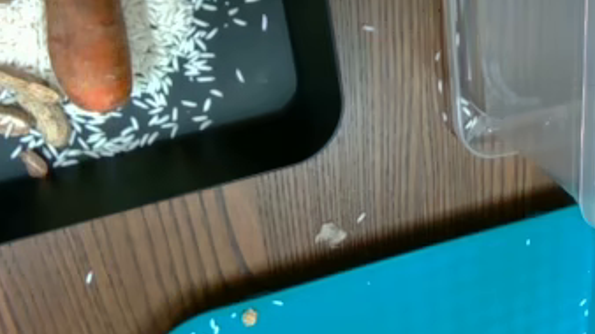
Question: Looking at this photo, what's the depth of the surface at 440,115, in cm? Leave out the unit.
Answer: 29.2

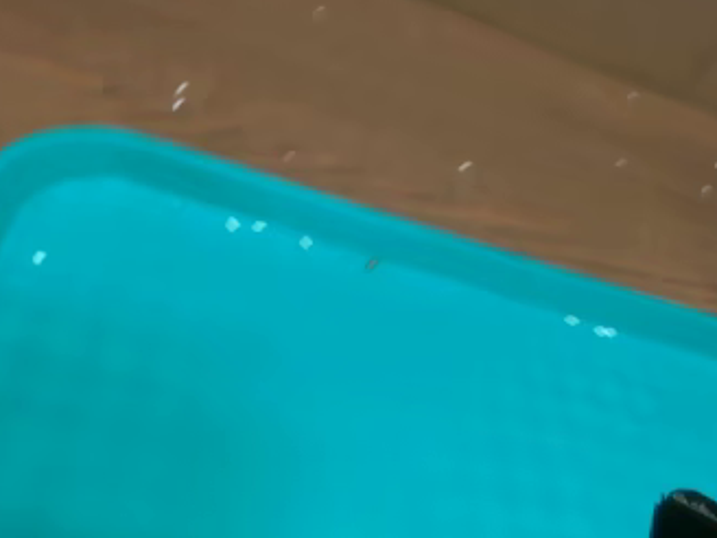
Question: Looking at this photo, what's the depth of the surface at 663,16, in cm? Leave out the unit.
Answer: 58.1

